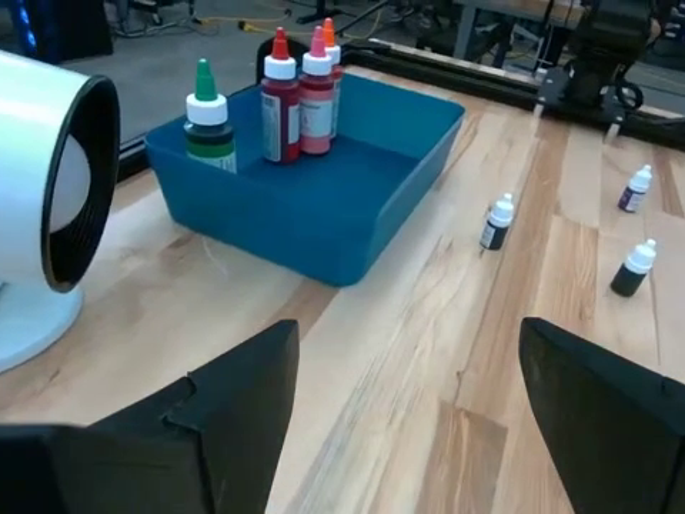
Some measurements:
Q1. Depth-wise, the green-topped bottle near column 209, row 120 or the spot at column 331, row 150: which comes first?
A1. The green-topped bottle near column 209, row 120 is the nearer one.

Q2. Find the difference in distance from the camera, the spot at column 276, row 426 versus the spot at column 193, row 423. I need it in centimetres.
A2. Estimated 2.8 centimeters.

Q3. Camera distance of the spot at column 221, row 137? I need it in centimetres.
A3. The depth is 33.7 centimeters.

